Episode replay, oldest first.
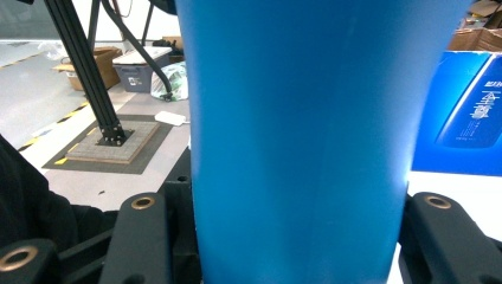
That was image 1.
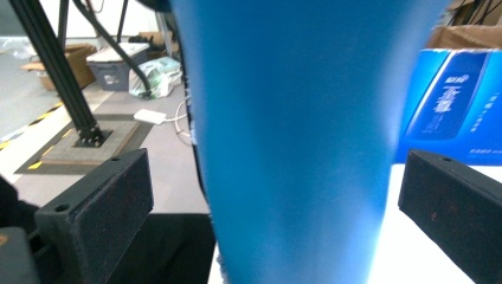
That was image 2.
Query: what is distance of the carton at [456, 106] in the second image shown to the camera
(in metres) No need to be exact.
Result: Around 0.31m.
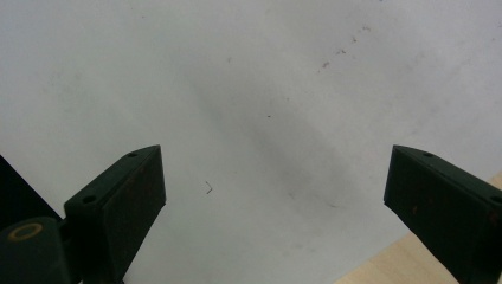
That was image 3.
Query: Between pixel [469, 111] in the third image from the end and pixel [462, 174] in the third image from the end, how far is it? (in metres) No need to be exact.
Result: Straight line: 0.11m.
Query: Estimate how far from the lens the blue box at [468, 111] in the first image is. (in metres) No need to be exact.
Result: The depth is 0.30m.
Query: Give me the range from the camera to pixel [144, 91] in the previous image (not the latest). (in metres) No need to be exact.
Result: It's roughly 2.05m from the lens.
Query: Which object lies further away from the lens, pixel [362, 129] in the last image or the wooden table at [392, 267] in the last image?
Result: That's the wooden table at [392, 267] in the last image.
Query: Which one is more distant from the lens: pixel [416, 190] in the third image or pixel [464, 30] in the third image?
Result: That would be pixel [464, 30] in the third image.
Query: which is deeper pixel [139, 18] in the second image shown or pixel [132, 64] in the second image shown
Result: Probably pixel [139, 18] in the second image shown.
